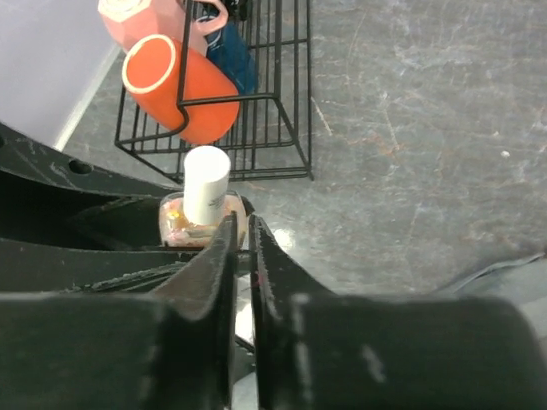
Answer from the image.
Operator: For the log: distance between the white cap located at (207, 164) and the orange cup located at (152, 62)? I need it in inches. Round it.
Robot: 9 in
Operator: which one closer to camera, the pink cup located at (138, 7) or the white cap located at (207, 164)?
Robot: the white cap
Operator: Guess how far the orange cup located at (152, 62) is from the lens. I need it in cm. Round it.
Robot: 34 cm
